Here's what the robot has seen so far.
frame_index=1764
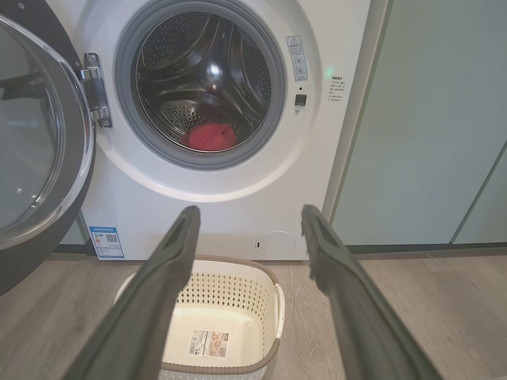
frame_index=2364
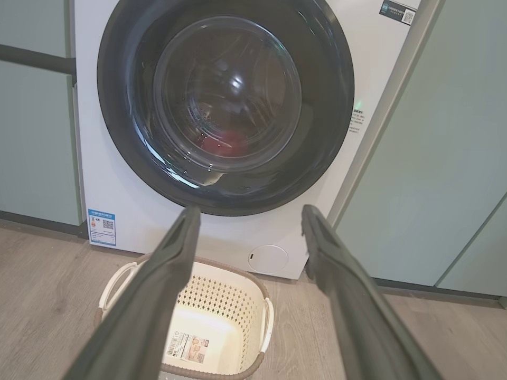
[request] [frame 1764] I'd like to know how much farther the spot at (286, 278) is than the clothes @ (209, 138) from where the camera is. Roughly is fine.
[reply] Roughly 17 cm farther from the camera.
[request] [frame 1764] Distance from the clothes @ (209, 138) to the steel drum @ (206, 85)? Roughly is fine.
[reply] 12 cm
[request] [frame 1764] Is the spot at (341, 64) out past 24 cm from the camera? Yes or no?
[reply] Yes
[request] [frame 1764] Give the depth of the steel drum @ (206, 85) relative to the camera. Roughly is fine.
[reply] Depth: 52 cm.
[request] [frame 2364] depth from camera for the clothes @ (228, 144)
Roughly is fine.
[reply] Somewhere near 59 cm.
